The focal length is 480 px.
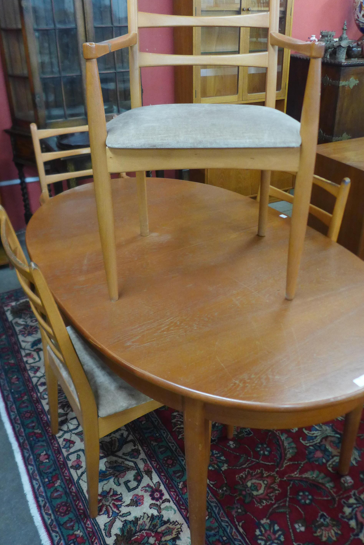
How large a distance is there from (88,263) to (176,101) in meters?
2.30

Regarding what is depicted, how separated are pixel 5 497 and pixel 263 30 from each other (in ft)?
10.5

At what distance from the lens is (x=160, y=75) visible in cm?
319

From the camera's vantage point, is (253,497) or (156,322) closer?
(156,322)

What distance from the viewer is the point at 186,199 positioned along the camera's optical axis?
1.69 metres

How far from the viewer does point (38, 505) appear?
137cm

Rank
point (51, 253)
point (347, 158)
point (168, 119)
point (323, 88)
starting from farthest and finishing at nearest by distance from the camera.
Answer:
1. point (323, 88)
2. point (347, 158)
3. point (51, 253)
4. point (168, 119)

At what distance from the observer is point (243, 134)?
40.6 inches

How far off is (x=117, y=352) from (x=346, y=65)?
9.83ft

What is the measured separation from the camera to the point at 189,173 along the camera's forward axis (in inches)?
132

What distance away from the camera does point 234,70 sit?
10.2 ft

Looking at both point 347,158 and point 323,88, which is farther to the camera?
point 323,88

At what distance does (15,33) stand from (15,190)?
911mm

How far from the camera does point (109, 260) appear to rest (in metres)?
1.09

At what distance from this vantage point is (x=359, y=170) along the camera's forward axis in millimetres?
2046

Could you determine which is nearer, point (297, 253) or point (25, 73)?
point (297, 253)

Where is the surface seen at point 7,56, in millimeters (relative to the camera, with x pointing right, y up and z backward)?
(-940, 1166, -2580)

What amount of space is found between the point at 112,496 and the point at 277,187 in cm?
274

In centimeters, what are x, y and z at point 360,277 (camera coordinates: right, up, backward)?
(44, -1, -117)

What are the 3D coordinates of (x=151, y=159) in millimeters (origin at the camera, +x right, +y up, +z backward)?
(-69, 254, -1077)

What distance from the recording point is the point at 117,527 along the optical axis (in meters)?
1.29

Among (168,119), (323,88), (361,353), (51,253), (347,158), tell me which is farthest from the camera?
(323,88)

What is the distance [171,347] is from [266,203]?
0.60 meters
